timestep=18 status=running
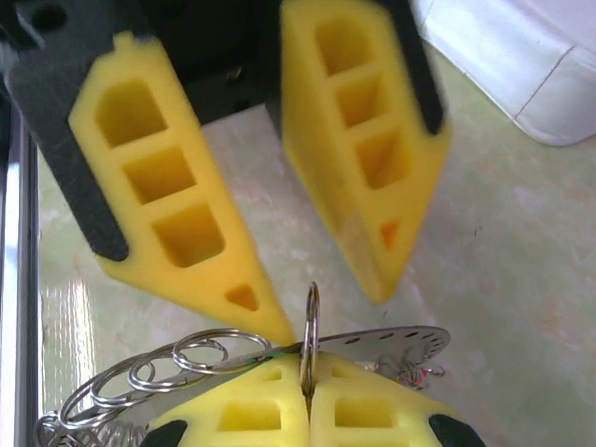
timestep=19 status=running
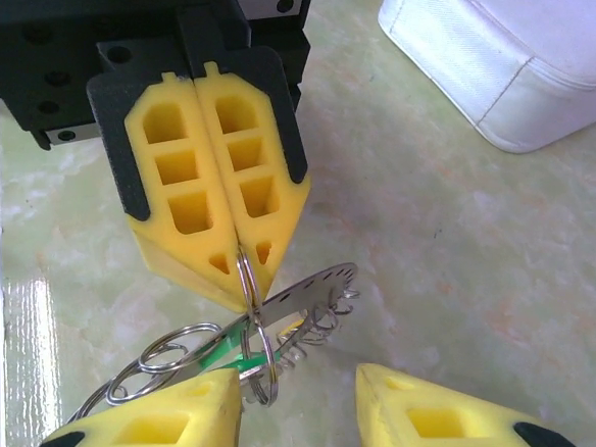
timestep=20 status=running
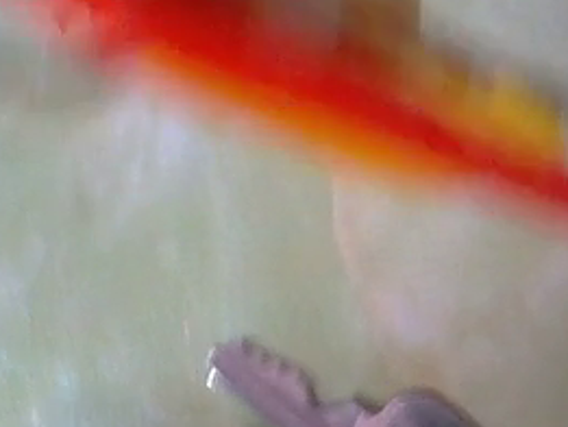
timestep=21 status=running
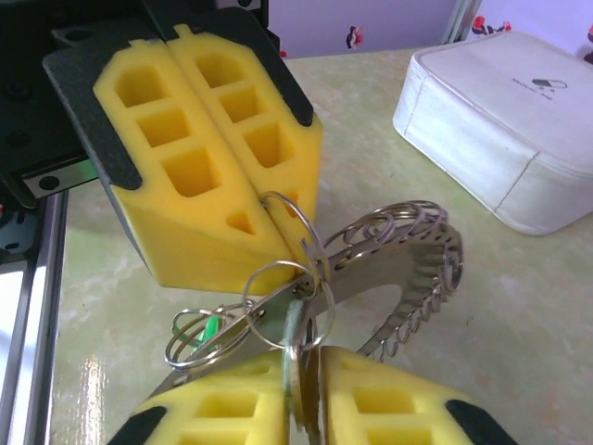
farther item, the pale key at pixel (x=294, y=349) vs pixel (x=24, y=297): Pixel (x=24, y=297)
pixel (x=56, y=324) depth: 11.4 in
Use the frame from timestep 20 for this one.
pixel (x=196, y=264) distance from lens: 5.6 in
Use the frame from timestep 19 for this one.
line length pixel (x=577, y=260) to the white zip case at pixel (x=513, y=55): 7.6 in
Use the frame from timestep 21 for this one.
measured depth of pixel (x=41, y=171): 4.5 in
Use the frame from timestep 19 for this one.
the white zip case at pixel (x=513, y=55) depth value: 14.0 in
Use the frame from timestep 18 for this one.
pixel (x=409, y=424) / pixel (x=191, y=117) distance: 2.5 in
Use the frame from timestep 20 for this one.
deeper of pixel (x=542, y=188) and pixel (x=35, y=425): Pixel (x=35, y=425)
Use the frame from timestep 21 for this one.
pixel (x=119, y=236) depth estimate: 13.8 in
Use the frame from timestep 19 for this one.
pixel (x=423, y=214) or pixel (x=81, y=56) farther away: Pixel (x=423, y=214)
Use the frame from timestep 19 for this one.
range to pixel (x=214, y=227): 4.1 in
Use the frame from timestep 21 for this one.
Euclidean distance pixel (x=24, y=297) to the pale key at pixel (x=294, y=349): 12.9 in
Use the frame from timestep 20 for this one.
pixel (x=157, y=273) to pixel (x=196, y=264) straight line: 0.4 in
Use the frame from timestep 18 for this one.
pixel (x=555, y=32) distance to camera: 12.9 in
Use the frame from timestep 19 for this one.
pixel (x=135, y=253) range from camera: 11.5 in
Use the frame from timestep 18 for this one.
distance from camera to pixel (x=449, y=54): 16.8 in
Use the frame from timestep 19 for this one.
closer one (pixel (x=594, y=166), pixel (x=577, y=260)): Pixel (x=577, y=260)
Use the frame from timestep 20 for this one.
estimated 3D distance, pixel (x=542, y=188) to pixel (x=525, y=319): 0.6 in
